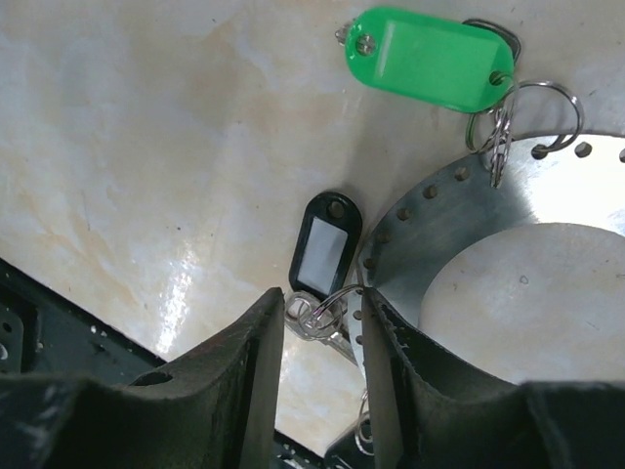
pixel (187, 149) distance from viewpoint:
6 inches
nearest to cam (pixel (14, 160)|pixel (395, 368)):
Pixel (395, 368)
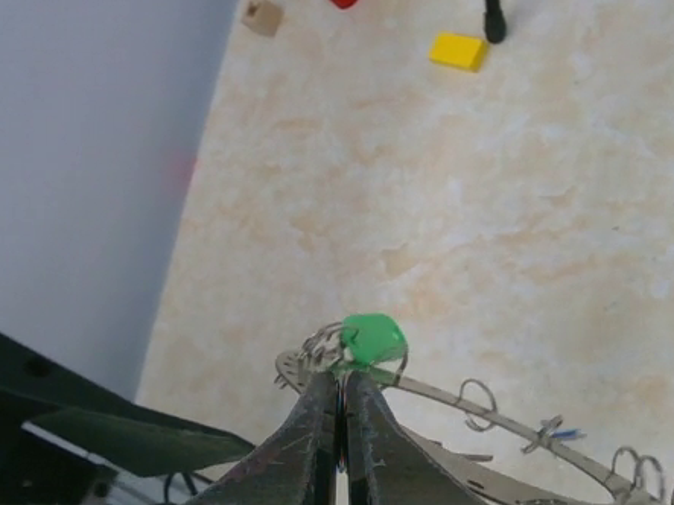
pixel (60, 104) distance from viewpoint:
29 inches
nearest to cam (pixel (530, 61)|pixel (218, 84)):
Pixel (530, 61)
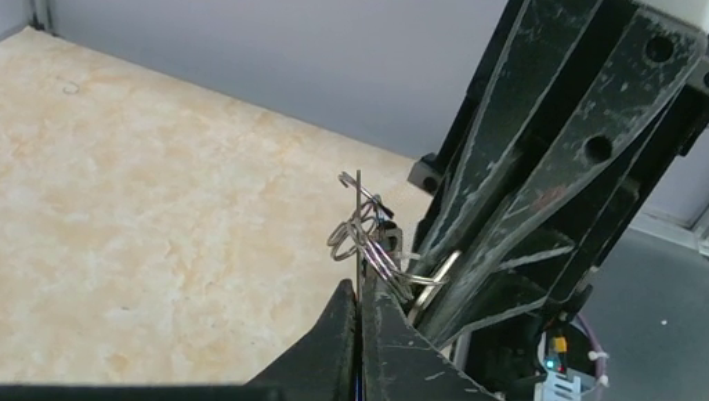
pixel (183, 136) distance from viewpoint:
30 inches
nearest to cam (pixel (633, 145)|pixel (10, 297)):
Pixel (633, 145)
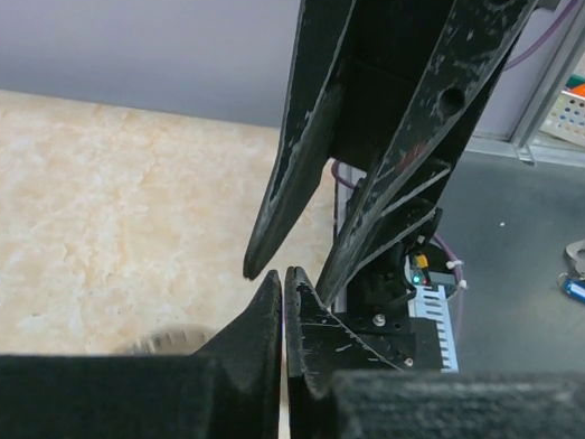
pixel (477, 108) distance from viewpoint:
7 inches
nearest to cam (pixel (331, 355)|pixel (251, 229)):
Pixel (331, 355)
